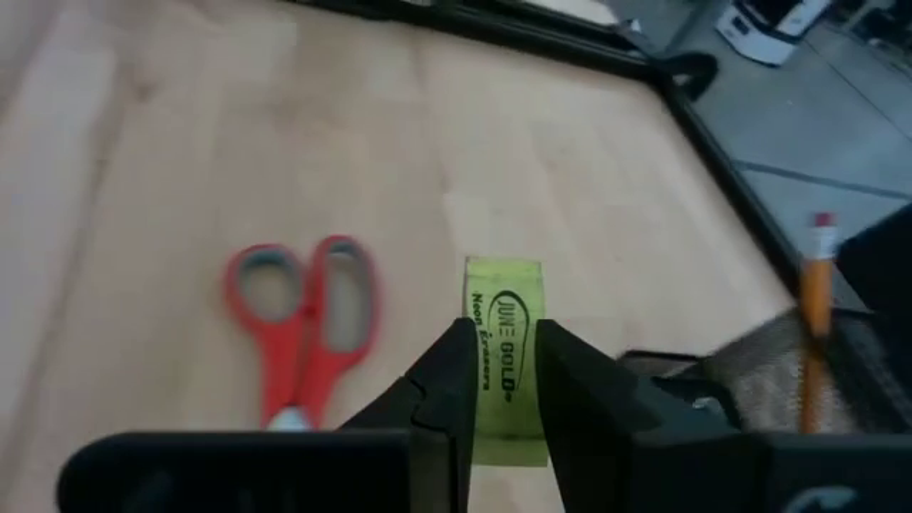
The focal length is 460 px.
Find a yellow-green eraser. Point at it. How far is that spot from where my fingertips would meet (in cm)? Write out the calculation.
Where the fingertips would meet: pixel (502, 337), depth ≈ 10.9 cm
Yellow-green eraser: pixel (505, 321), depth ≈ 10.8 cm
Ahead = object depth - fingertip depth = 10.8 - 10.9 = -0.1 cm
Right of the fingertips ≈ 0.1 cm
Down from the fingertips ≈ -0.4 cm
Straight-line distance = √(ahead² + right² + down²) = √((-0.1)² + 0.1² + (-0.4)²) = 0.4 cm
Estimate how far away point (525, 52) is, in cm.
47.2
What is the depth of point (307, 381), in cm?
20.3
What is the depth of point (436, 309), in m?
0.256
